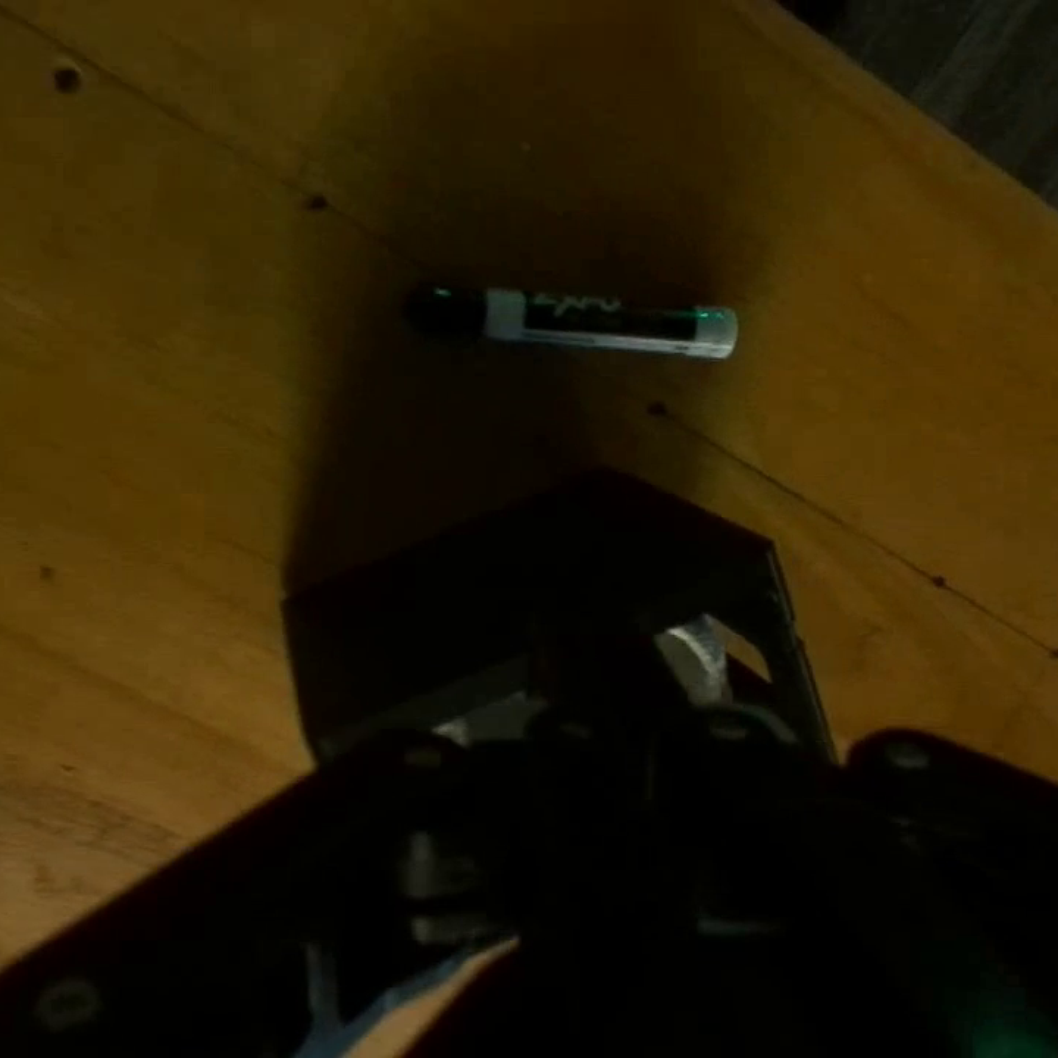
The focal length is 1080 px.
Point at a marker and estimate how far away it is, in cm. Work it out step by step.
Location: (500, 313)
Opposite edges: (406, 306), (735, 335)
Apparent span = √((735 − 406)² + (335 − 306)²) = 330 px
Physical span ≈ 12.0 cm
Distance = focal length × physical span / apparent span = 1080 × 12.0 / 330 = 39.3 cm
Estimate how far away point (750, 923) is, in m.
0.10
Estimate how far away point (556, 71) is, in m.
0.38
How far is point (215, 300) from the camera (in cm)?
37.7
